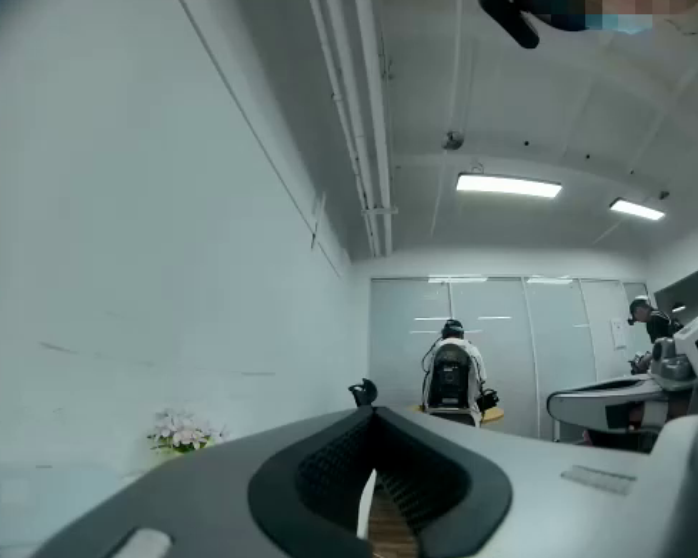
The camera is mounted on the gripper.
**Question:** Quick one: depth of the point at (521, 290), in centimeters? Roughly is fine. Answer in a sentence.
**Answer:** The point at (521, 290) sits 236 centimeters from the camera.

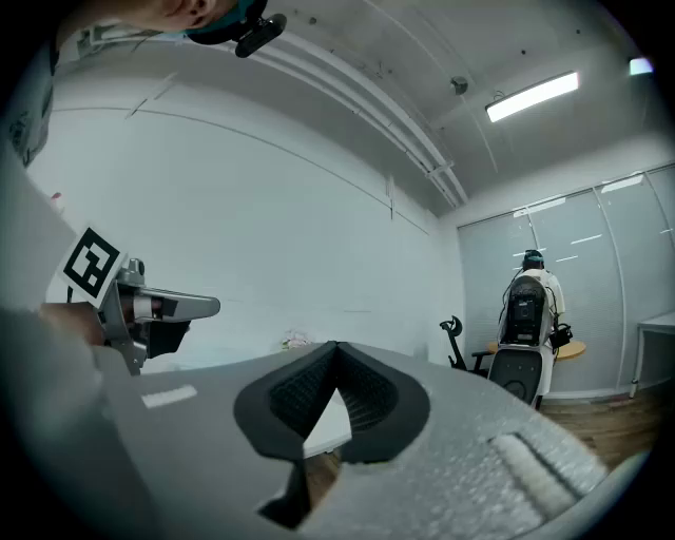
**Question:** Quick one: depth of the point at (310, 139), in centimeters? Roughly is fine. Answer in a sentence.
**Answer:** The point at (310, 139) sits 114 centimeters from the camera.

